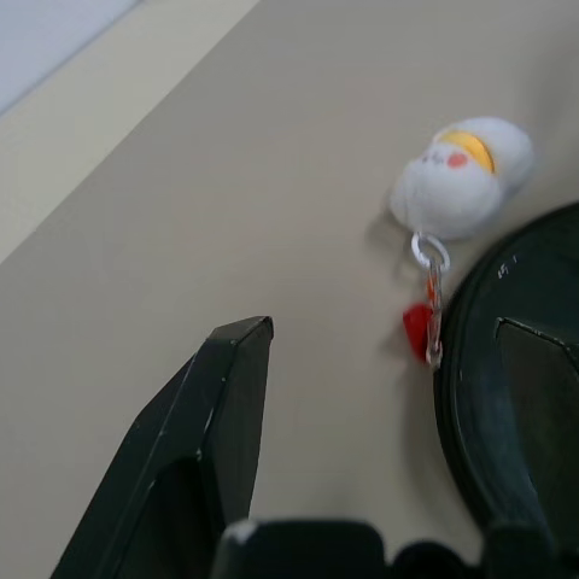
Prompt: What would you say the width of the white plush charm is? (in millimetres) No need to be exact. Use a full sentence.
Response: In reality, the white plush charm is 41 mm wide.

Prompt: What's the distance from my viewpoint to the white plush charm? (in millimetres) No need to be exact. Use a full sentence.
Response: Relative to the camera, the white plush charm sits at a depth of 199 mm.

Prompt: how long is the thing, the white plush charm
(in millimetres) No need to be exact. Use a full sentence.
Response: The longest measurement of the white plush charm is around 66 mm.

